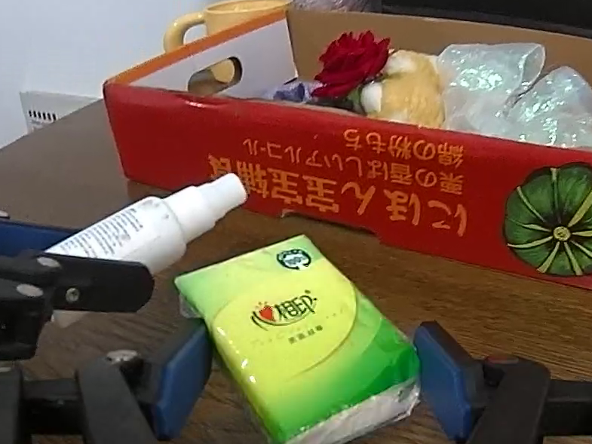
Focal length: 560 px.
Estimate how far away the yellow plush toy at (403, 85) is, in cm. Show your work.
True span ~ 4.7 cm
Opposite edges: (373, 80), (442, 93)
Span in the image = sqrt((442 - 373)**2 + (93 - 80)**2) = 70 px
Distance from the camera = focal length * true span / span in the image = 560 * 4.7 / 70 = 37.6 cm
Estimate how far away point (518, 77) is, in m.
0.338
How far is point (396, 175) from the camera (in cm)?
26.3
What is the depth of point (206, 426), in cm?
19.2
